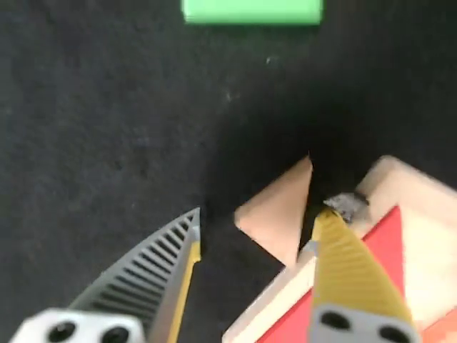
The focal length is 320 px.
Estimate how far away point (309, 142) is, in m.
0.10
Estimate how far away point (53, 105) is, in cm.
9.8
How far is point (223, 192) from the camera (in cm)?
11.4
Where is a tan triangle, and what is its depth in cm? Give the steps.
Pixel: (281, 199)
Endpoints: (246, 201), (304, 212)
Span in pixels = sqrt((304 - 246)^2 + (212 - 201)^2) = 59 px
Physical span: about 2.0 cm
Distance from the camera = focal length * physical span / span in pixels = 320 * 2.0 / 59 = 10.8 cm
